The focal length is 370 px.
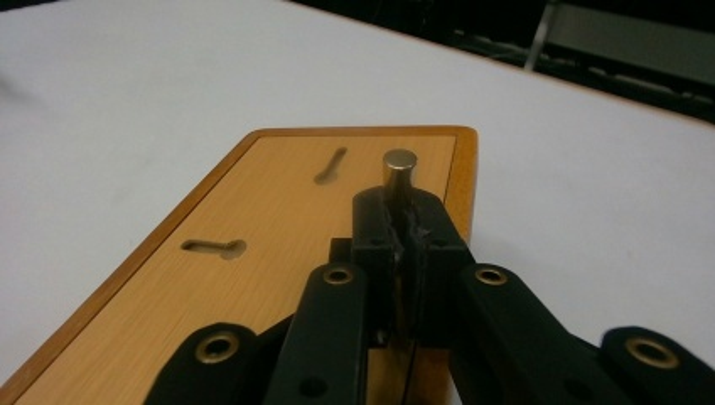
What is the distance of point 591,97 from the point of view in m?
0.37

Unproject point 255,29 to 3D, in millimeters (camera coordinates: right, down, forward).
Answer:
(-133, -226, 478)

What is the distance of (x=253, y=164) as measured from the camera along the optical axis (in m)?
0.17

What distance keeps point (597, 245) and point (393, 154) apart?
0.20m

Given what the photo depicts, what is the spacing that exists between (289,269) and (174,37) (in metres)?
0.46

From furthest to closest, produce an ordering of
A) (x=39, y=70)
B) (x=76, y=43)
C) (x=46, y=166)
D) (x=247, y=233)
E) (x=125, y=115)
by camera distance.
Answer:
(x=76, y=43)
(x=39, y=70)
(x=125, y=115)
(x=46, y=166)
(x=247, y=233)

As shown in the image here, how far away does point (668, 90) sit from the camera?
146.6 centimetres

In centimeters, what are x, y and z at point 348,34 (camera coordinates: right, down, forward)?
(-1.1, -21.7, 47.3)

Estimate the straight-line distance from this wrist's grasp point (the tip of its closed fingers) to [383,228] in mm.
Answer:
31

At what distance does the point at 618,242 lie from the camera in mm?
231

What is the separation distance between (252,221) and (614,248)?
22.2 centimetres

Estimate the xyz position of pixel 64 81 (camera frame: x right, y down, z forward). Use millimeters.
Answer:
(-288, -119, 358)

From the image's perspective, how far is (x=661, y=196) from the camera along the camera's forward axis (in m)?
0.26

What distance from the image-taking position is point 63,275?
0.655ft

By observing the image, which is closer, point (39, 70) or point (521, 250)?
point (521, 250)

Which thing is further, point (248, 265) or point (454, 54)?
point (454, 54)

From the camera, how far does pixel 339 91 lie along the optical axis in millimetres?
361

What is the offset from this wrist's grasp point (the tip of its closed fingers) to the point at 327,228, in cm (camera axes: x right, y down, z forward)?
(-1.8, 0.2, 0.2)

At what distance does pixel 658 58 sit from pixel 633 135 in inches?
56.51

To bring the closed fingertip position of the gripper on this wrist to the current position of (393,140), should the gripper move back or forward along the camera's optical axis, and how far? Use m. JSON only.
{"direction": "forward", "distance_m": 0.054}

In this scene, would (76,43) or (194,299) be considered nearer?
(194,299)

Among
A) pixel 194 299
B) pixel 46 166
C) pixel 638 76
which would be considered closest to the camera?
pixel 194 299

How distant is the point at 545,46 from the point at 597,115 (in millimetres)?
1477

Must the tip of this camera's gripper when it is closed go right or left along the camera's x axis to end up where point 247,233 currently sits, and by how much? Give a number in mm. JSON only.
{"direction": "left", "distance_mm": 45}

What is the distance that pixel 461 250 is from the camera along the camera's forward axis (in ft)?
0.24

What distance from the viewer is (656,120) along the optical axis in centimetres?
34.1

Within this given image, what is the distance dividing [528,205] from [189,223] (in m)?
0.21
